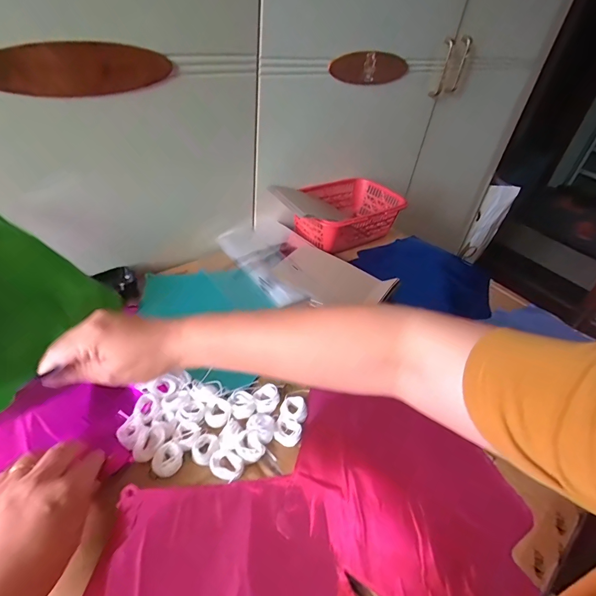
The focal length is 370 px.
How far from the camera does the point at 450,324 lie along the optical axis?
0.295m

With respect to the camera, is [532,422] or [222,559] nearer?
[532,422]

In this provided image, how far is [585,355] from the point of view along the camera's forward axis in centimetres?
21.9

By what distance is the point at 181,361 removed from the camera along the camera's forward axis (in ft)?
1.094

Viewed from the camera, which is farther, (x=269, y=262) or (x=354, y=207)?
(x=354, y=207)

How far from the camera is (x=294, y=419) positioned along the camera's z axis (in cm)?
38.9

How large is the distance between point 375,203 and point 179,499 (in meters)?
0.643

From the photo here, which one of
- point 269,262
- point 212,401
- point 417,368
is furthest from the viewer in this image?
point 269,262

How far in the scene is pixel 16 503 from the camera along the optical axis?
253mm

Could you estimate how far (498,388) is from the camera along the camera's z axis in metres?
0.233

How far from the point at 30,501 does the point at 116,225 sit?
18.55 inches

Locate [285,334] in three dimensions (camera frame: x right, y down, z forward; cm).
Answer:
(-1.1, 3.2, 32.4)

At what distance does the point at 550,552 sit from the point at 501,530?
4.4cm

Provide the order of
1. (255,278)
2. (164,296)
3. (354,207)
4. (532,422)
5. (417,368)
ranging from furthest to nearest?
(354,207)
(255,278)
(164,296)
(417,368)
(532,422)

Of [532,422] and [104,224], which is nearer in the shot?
[532,422]

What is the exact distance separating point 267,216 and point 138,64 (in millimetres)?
328

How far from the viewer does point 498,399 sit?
234 millimetres

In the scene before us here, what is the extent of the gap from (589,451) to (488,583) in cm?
20.4

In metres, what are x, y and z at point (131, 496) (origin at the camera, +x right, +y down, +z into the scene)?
(-0.147, 0.175, 0.330)

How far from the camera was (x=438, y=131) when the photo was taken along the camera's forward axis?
45.94 inches

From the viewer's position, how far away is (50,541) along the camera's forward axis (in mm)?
246

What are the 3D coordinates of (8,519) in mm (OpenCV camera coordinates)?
(-189, 145, 245)

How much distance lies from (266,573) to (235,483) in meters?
0.075
